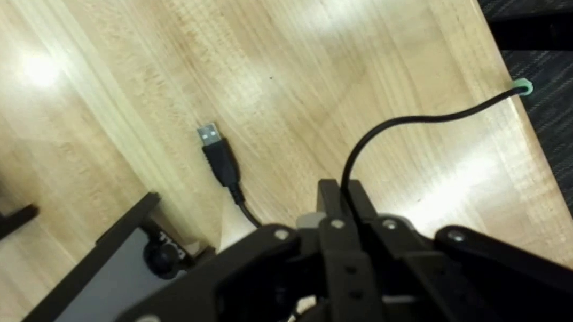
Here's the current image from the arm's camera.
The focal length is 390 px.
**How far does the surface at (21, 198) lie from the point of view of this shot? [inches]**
It's roughly 10.5 in from the lens.

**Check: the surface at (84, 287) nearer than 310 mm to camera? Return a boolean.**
True

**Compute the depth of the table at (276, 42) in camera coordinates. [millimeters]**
The table at (276, 42) sits about 237 mm away.

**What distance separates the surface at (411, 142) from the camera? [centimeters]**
About 25.3 cm.

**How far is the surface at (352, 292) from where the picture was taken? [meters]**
I'd estimate 0.089 m.

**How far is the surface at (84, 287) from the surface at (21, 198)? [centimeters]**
approx 13.9 cm

